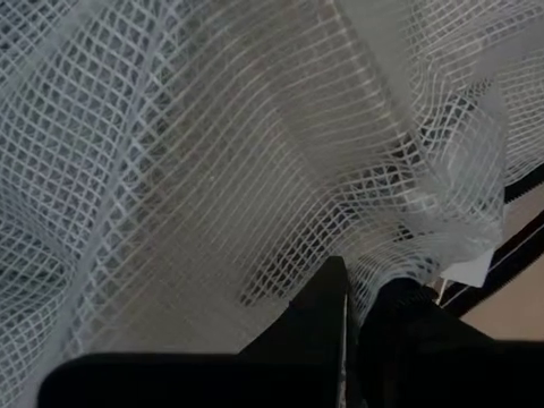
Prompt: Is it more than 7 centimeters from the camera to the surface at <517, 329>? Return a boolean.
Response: True

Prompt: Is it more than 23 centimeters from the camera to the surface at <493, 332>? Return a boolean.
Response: False

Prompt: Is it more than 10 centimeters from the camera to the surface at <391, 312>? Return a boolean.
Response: False

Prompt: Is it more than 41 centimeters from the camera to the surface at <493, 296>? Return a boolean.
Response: False

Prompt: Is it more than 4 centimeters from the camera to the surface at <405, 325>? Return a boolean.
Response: True

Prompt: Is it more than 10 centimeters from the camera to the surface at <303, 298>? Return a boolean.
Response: False

